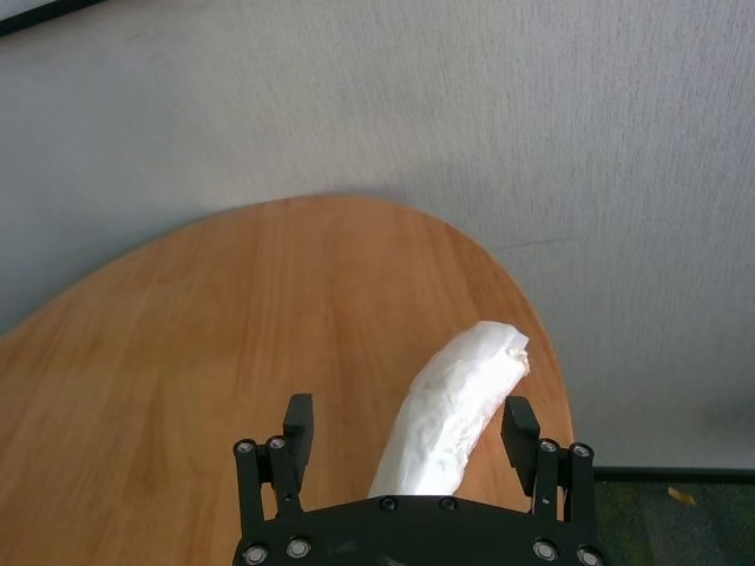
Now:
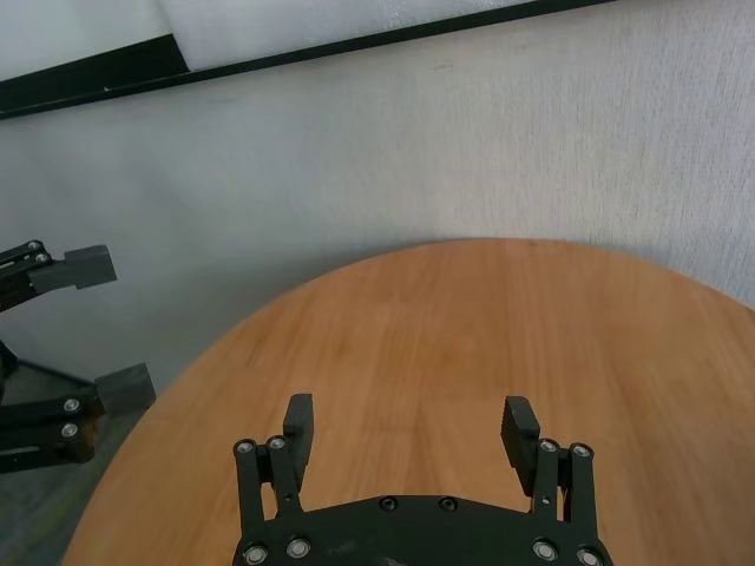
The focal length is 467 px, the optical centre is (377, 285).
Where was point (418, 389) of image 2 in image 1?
[160, 367]
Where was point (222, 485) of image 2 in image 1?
out of view
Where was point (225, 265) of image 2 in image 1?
[12, 287]
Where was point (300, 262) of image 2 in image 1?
[87, 267]
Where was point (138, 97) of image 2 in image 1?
out of view
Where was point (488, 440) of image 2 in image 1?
[215, 398]
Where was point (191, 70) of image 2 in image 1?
out of view
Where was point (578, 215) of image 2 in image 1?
[317, 167]
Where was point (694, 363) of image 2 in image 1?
[397, 283]
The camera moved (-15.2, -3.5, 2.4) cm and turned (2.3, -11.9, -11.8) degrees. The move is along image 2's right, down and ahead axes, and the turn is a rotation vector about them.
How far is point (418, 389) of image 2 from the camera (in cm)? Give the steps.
Match in image 1: (160, 367)
Lens distortion: small
Without the rotation = (160, 367) rotated by (-2.3, 11.9, 11.8) degrees = (255, 346)
Disparity in x = 255 − 418 = -163 px
Pixels from centre = 255 − 377 = -122 px
Depth = (focal length × move right − pixels from centre × move ahead) / disparity = (467 × (-15.2) − (-122) × 2.4) / (-163) = (-7098.4 − (-292.8)) / (-163) = -6805.6 / (-163) = 41.8 cm
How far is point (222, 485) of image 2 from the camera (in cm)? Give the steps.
Match in image 1: out of view, so can't triangulate
Estimated depth ≈ 38.3 cm
